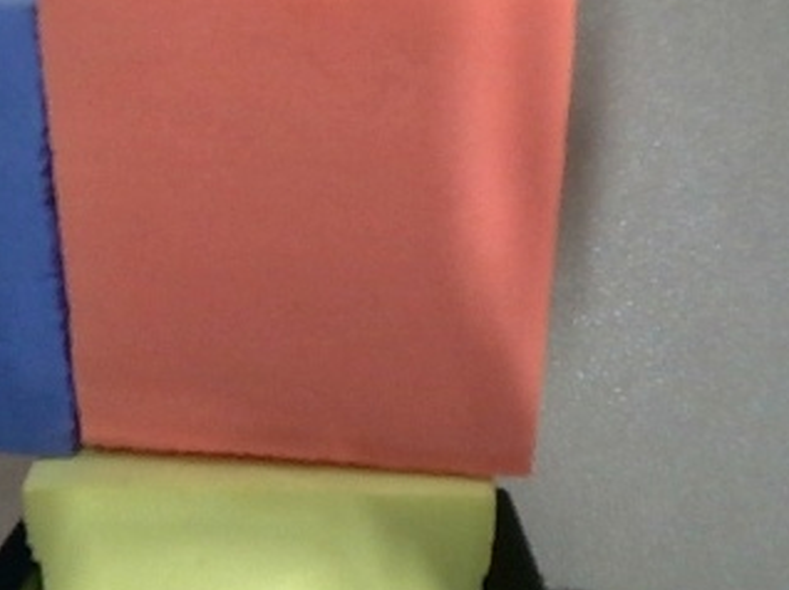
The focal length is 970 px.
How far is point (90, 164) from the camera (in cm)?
11.2
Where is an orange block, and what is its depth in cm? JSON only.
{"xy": [311, 125], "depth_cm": 10.8}
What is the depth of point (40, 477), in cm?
12.6
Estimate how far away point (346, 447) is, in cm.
12.2
